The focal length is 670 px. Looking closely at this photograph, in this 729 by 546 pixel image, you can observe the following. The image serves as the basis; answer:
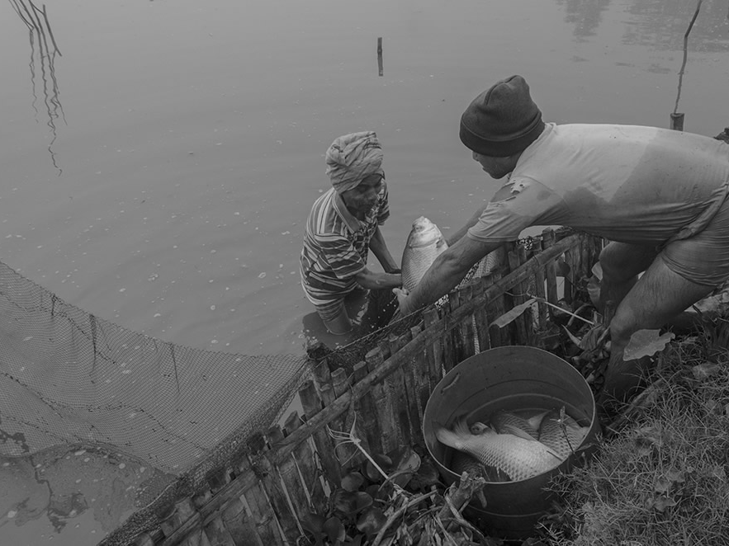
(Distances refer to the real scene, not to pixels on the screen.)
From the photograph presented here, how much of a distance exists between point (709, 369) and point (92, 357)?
4181mm

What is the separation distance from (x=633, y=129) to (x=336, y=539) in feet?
8.24

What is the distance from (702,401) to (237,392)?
3048mm

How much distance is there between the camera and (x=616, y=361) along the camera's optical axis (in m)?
3.79

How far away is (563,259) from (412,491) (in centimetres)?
204

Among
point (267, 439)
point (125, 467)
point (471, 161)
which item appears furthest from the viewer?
point (471, 161)

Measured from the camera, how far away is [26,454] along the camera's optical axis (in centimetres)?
497

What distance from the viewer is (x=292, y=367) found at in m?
4.71

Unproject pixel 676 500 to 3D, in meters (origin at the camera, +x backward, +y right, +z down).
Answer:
(-2.95, 1.38, 1.01)

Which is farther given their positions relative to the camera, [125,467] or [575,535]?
[125,467]

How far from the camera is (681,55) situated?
11.7 meters

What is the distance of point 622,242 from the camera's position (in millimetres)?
3522

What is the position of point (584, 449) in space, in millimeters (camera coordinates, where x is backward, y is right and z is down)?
(-3267, 1080, 867)

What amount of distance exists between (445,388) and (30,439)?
3.31 m

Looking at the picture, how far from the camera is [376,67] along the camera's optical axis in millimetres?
12171

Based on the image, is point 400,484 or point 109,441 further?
point 109,441

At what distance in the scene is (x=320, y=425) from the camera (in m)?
3.32

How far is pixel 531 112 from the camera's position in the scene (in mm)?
3191

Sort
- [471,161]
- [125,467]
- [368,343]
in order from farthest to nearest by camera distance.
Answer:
[471,161], [125,467], [368,343]

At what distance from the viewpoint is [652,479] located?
10.1 ft

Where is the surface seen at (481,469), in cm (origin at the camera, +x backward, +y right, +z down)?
(-357, 63, 105)

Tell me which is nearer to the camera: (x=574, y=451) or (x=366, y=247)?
(x=574, y=451)

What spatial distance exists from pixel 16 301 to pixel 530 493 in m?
4.27
